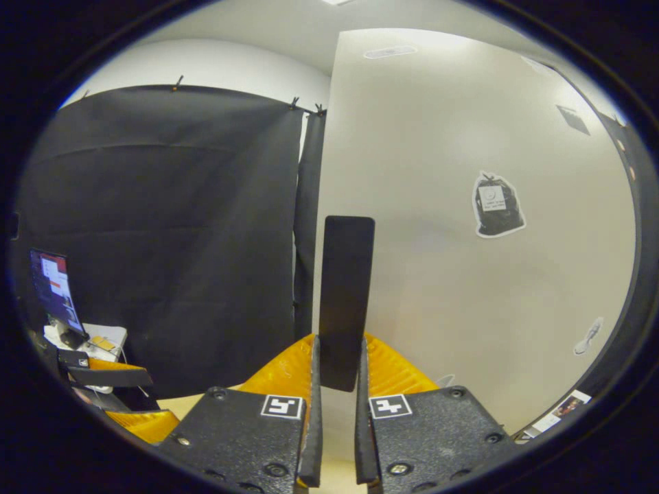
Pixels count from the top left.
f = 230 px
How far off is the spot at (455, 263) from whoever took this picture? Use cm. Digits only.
14.6
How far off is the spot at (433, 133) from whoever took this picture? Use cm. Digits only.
15.0
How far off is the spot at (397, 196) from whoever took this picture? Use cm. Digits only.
16.5
